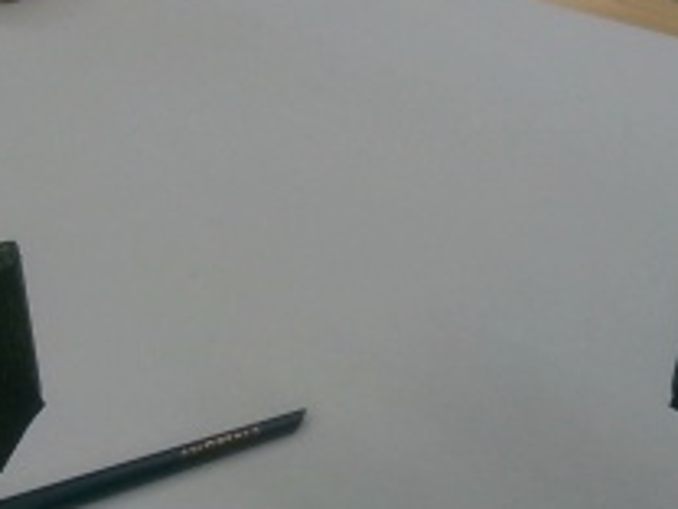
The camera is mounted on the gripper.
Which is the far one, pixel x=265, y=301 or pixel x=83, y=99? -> pixel x=83, y=99
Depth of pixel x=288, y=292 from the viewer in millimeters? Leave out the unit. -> 248
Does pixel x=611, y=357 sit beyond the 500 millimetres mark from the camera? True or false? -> False.
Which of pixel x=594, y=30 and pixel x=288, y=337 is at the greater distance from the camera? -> pixel x=594, y=30
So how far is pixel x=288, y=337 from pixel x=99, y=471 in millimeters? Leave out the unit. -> 73
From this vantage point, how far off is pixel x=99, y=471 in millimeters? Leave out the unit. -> 189
